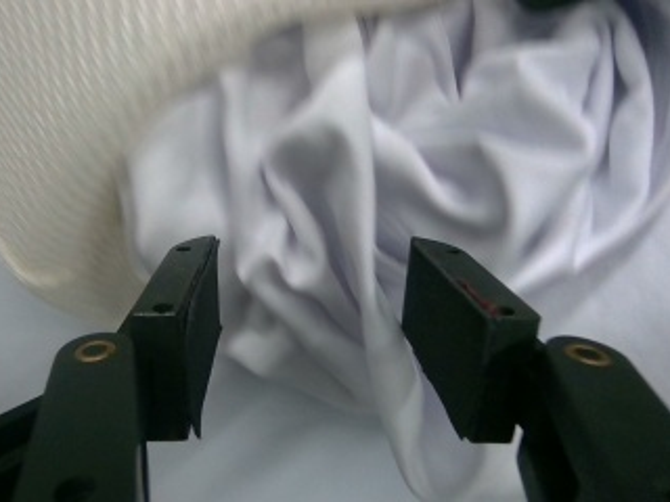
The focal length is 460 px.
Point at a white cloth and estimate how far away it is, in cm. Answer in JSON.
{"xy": [281, 172], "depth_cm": 12.0}
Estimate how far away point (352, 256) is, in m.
0.108
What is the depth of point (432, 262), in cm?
9.1
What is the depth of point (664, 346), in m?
0.155
